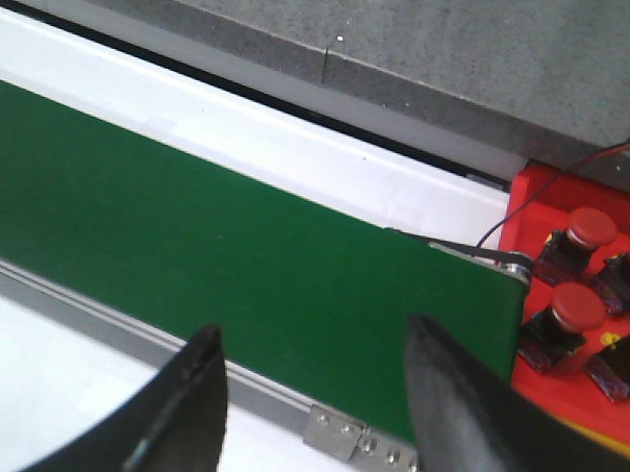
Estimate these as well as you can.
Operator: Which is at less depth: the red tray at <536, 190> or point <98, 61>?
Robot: red tray at <536, 190>
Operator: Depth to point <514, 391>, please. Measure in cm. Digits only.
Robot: 8.2
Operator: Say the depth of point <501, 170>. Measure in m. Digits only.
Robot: 0.523
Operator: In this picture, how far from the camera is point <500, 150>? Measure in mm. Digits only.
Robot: 494
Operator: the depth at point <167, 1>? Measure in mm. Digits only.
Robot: 517
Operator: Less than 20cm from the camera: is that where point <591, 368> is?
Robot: No.
